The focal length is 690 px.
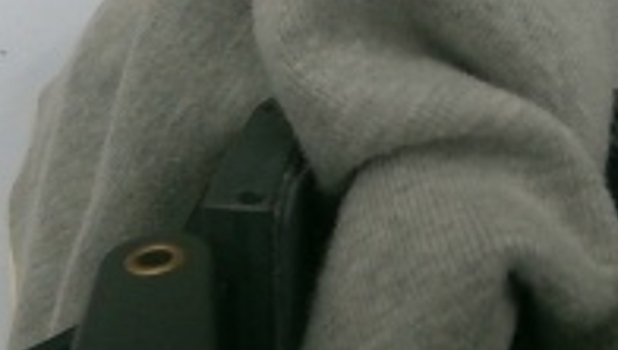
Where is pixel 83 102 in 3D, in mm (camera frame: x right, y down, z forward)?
(-43, -14, 138)

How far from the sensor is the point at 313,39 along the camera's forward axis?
83mm

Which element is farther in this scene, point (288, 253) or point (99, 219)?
point (99, 219)

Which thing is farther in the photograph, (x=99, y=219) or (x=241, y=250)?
(x=99, y=219)

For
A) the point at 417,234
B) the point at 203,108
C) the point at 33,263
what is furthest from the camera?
the point at 33,263

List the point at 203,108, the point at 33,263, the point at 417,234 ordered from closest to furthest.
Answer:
the point at 417,234 < the point at 203,108 < the point at 33,263

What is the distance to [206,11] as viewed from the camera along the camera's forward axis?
0.104 metres

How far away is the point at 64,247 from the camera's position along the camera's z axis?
0.140m

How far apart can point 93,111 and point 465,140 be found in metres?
0.086

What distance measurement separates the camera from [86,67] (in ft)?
0.450

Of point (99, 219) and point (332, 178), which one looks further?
point (99, 219)

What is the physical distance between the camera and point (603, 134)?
0.082 metres

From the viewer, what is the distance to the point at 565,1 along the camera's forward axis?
82mm

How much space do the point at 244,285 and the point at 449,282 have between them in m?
0.023

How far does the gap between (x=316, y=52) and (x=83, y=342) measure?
0.130 feet

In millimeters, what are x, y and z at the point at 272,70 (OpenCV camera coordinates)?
(-4, -13, 84)

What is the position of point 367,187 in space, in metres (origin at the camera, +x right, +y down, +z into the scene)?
(0.007, 0.001, 0.079)

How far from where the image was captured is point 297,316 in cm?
8.2

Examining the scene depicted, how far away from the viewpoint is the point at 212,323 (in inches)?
2.64

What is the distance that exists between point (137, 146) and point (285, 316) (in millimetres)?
39

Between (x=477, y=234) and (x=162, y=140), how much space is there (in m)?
0.051

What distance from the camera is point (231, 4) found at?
103mm
